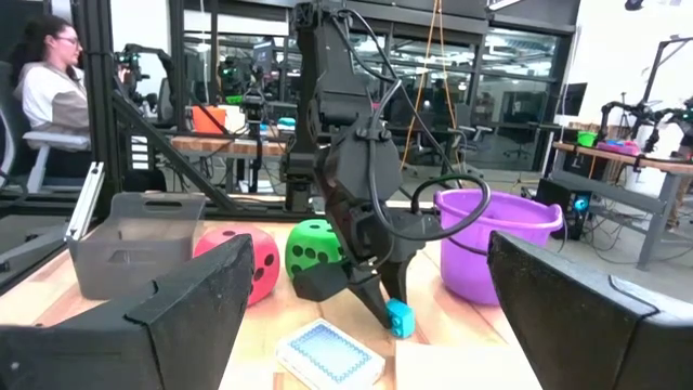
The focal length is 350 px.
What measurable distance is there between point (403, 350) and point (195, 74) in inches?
144.74

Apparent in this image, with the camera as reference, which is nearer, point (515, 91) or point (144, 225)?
point (144, 225)

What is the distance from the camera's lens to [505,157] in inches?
202.24

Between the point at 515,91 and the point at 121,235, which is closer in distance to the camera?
the point at 121,235

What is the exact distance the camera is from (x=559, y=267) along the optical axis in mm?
79

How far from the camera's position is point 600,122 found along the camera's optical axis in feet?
10.891

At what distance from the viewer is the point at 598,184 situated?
3.048 m

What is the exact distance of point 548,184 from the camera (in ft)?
10.793

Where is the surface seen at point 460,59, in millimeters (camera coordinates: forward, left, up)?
(4698, -1581, 1778)

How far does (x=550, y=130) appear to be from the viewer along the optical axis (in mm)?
3590

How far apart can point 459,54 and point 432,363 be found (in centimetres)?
500.3

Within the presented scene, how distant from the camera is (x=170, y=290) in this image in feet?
0.227

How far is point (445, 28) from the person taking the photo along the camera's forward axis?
460.6 centimetres

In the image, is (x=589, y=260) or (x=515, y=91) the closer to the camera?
(x=589, y=260)

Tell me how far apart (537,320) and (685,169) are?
128.45 inches

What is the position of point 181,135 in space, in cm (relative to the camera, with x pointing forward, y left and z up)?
(165.3, 76.1, 26.2)

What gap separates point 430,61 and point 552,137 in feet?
6.237
